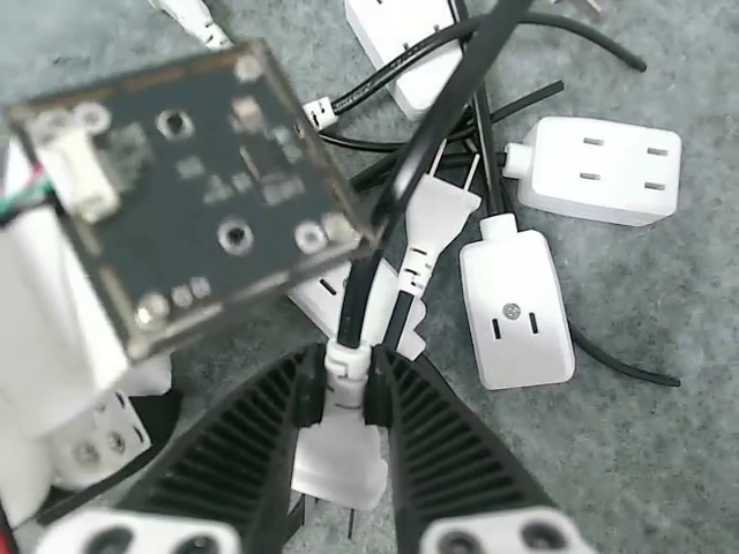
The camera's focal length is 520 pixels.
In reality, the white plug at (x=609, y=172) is 3 centimetres wide.
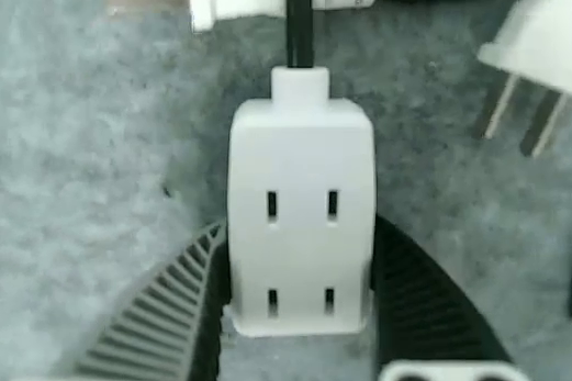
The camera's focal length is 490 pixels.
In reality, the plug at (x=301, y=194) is 3 centimetres wide.
